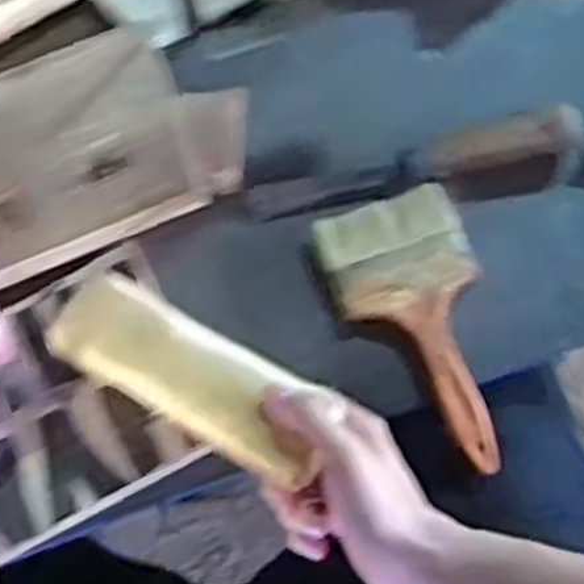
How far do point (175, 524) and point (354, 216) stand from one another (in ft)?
2.538

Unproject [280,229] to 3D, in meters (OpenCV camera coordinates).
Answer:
(-0.007, -0.041, 0.650)

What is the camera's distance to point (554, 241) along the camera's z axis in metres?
0.639

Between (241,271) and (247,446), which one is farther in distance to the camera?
(241,271)

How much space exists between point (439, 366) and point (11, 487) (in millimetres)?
268

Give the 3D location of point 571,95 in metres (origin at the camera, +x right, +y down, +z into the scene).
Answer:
(0.203, -0.143, 0.694)

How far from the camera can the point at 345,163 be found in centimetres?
68.4

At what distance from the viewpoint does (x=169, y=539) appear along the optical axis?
1295 mm

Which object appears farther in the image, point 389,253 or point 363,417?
point 389,253

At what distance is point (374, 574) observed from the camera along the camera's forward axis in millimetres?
540

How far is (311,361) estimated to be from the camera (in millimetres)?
616

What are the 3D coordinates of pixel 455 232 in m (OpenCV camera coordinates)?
(0.108, -0.039, 0.637)

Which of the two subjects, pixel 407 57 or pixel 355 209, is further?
pixel 407 57

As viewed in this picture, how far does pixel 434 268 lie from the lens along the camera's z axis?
626 millimetres

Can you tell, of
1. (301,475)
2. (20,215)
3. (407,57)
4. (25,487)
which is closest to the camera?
(301,475)

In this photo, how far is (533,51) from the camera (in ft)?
2.352

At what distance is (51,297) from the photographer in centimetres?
64.0

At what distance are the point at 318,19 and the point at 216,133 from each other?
0.135 metres

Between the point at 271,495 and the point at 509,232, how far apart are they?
0.232m

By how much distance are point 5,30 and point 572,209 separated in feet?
1.400

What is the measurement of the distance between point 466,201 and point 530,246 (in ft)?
0.172

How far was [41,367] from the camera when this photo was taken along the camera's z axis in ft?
2.047

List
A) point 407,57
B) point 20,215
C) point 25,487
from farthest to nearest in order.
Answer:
point 407,57 → point 20,215 → point 25,487
